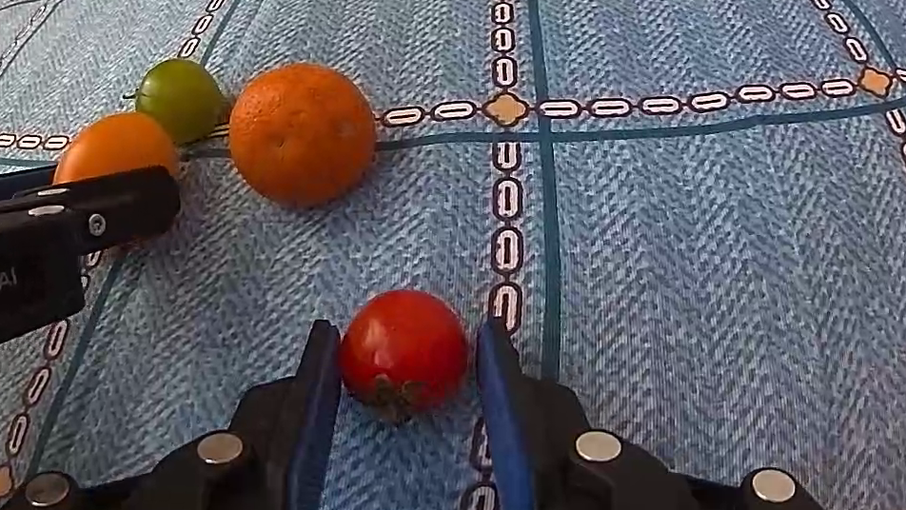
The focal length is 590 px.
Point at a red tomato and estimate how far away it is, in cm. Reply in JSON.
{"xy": [403, 351], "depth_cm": 10.9}
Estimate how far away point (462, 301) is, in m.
0.137
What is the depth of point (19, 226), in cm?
9.5
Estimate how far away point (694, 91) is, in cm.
16.5
